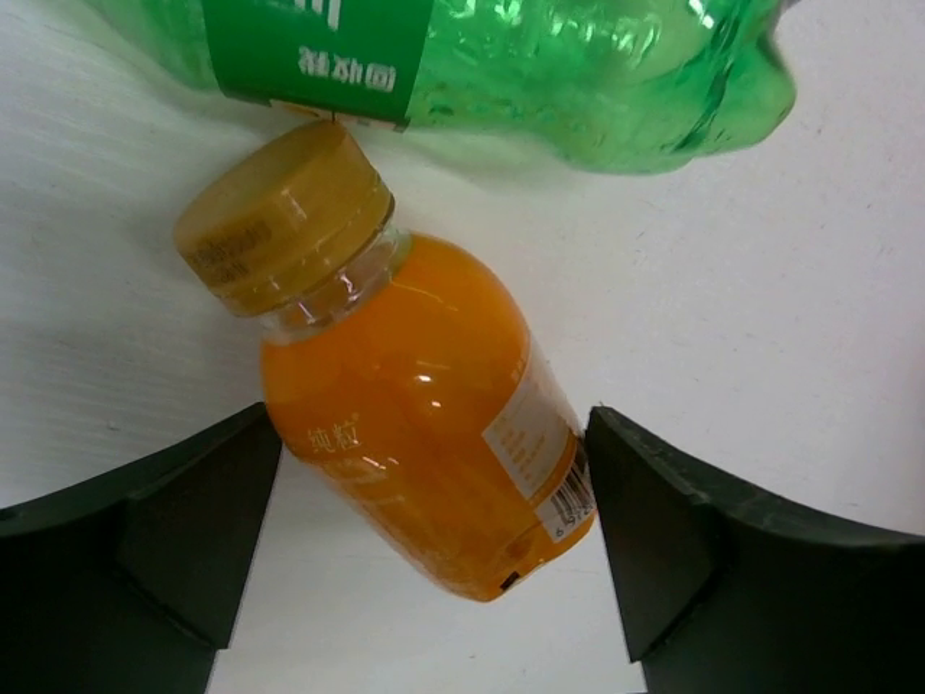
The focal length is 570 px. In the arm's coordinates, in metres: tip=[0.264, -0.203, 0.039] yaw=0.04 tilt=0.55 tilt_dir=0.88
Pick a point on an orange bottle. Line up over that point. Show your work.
Orange bottle: at (409, 386)
Where the gripper would land: (431, 416)
Offset right in the picture: about -0.014 m
Offset up in the picture: about 0.029 m
Picture right, in the arm's axes = (cos(yaw), sin(yaw)) = (cos(0.04), sin(0.04)) = (0.999, 0.040)
Picture up, in the arm's axes = (-sin(yaw), cos(yaw)) = (-0.040, 0.999)
Move = offset right * picture right + offset up * picture up = -0.014 * (0.999, 0.040) + 0.029 * (-0.040, 0.999) = (-0.015, 0.028) m
Goal = tip + move = (0.264, -0.203) + (-0.015, 0.028) = (0.249, -0.175) m
Distance to move = sqrt((-0.015)^2 + 0.028^2) = 0.032 m
Lined up already (within 0.02 m)? 0.032 >= 0.02, so no
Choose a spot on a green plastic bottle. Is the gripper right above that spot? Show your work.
Green plastic bottle: at (633, 86)
Where the gripper would land: (431, 416)
Offset right in the picture: about 0.037 m
Offset up in the picture: about 0.080 m
Picture right, in the arm's axes = (cos(yaw), sin(yaw)) = (cos(0.04), sin(0.04)) = (0.999, 0.040)
Picture up, in the arm's axes = (-sin(yaw), cos(yaw)) = (-0.040, 0.999)
Move = offset right * picture right + offset up * picture up = 0.037 * (0.999, 0.040) + 0.080 * (-0.040, 0.999) = (0.034, 0.081) m
Goal = tip + move = (0.264, -0.203) + (0.034, 0.081) = (0.298, -0.122) m
Distance to move = sqrt(0.034^2 + 0.081^2) = 0.088 m
Lined up (within 0.02 m)? 0.088 >= 0.02, so no
